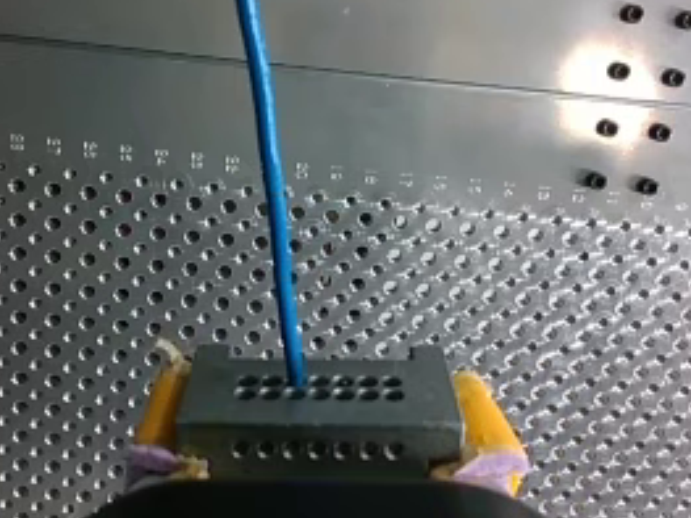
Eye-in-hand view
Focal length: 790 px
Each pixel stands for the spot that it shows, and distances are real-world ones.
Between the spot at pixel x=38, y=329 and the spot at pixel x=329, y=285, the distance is 178 mm.
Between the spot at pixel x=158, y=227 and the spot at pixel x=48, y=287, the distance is 76 mm.
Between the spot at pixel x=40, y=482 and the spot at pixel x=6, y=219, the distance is 175 mm.
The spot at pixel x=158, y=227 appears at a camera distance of 459 mm.
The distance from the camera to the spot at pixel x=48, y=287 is 463 mm.
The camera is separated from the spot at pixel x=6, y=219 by 449 mm.
